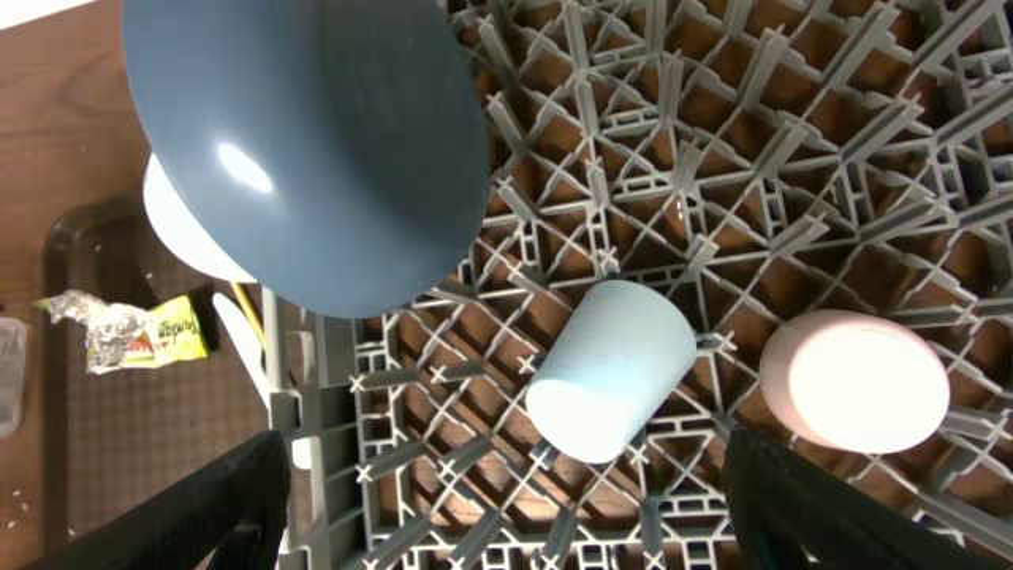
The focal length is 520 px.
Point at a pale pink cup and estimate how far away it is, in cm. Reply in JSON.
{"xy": [852, 374], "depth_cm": 21.9}
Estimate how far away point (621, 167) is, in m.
0.371
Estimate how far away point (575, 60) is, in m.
0.365
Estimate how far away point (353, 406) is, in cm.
39.5
